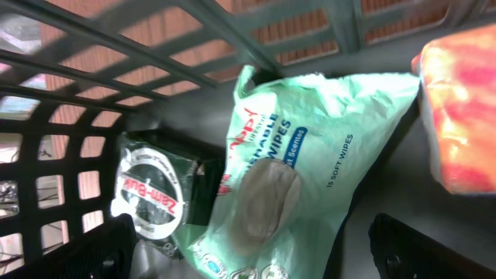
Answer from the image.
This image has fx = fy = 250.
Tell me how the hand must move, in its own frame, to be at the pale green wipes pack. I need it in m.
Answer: right: 0.027 m; up: 0.033 m; forward: 0.026 m
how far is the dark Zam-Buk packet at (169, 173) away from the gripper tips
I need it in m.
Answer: ~0.068 m
